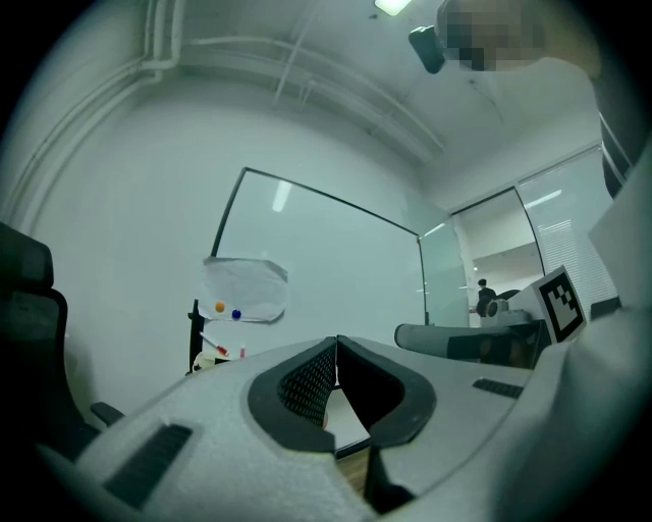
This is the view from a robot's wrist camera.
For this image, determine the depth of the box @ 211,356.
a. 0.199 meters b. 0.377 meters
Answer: b
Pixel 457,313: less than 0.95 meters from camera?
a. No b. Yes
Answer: a
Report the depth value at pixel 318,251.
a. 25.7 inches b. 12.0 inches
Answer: a
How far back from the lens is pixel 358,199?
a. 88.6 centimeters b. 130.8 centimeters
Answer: b
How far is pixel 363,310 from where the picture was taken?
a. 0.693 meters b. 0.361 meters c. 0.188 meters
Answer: a
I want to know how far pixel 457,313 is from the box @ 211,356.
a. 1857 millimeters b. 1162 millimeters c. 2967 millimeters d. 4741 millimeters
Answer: a
